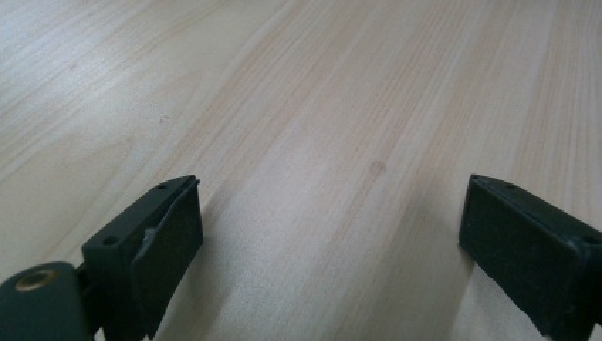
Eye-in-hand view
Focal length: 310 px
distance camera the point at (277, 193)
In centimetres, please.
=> 10.9
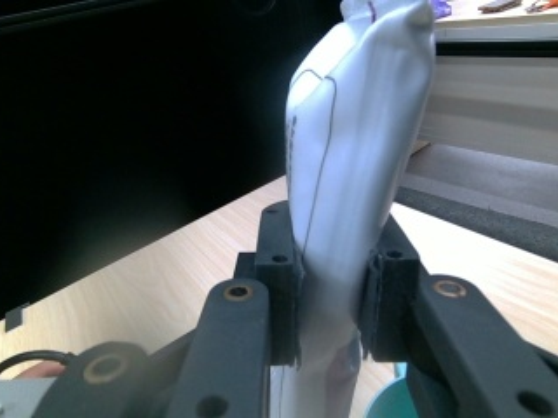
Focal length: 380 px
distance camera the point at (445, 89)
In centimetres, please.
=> 152.3
